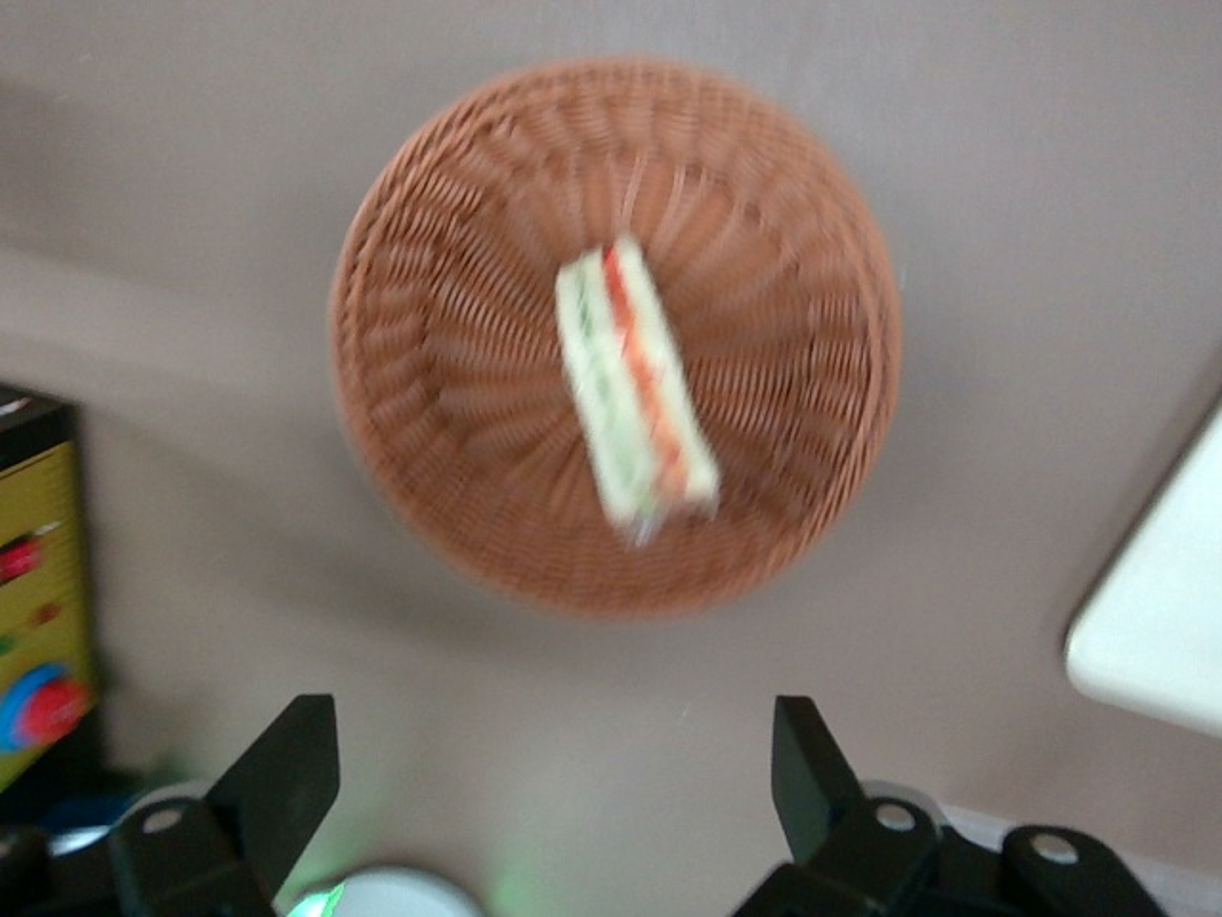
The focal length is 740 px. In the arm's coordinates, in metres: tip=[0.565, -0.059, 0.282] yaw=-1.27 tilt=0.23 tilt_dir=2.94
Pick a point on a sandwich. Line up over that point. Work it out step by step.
Sandwich: pixel (636, 392)
Going straight down, the gripper lands at: (630, 444)
Gap right in the picture ≈ 0.002 m
Gap up in the picture ≈ 0.018 m
Picture right, in the arm's axes = (cos(yaw), sin(yaw)) = (cos(-1.27), sin(-1.27)) = (0.296, -0.955)
Picture up, in the arm's axes = (-sin(yaw), cos(yaw)) = (0.955, 0.296)
Move = gap right × picture right + gap up × picture up = 0.002 × (0.296, -0.955) + 0.018 × (0.955, 0.296) = (0.018, 0.003) m
Target = tip + move = (0.565, -0.059) + (0.018, 0.003) = (0.583, -0.056) m
Distance to move = √(0.018² + 0.003²) = 0.018 m
Lined up before the move (within 0.02 m)? 0.018 < 0.02, so yes
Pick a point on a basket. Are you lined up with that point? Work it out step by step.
Basket: pixel (440, 384)
Going straight down, the gripper lands at: (630, 444)
Gap right in the picture ≈ -0.122 m
Gap up in the picture ≈ -0.003 m
Picture right, in the arm's axes = (cos(yaw), sin(yaw)) = (cos(-1.27), sin(-1.27)) = (0.296, -0.955)
Picture up, in the arm's axes = (-sin(yaw), cos(yaw)) = (0.955, 0.296)
Move = gap right × picture right + gap up × picture up = -0.122 × (0.296, -0.955) + (-0.003) × (0.955, 0.296) = (-0.039, 0.116) m
Target = tip + move = (0.565, -0.059) + (-0.039, 0.116) = (0.526, 0.057) m
Distance to move = √((-0.039)² + 0.116²) = 0.122 m
Lined up (within 0.02 m)? 0.122 ≥ 0.02, so no
